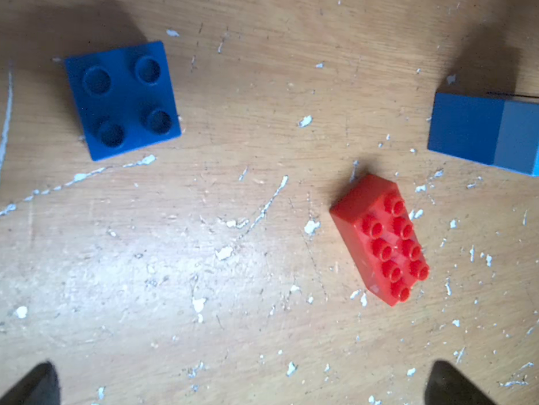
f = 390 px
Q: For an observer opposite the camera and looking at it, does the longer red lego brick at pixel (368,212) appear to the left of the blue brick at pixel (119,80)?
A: yes
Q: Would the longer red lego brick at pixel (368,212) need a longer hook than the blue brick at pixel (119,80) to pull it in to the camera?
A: yes
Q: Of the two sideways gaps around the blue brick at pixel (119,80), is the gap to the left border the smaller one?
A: yes
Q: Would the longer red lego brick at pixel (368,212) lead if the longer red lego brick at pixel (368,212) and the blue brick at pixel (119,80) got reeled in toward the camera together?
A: no
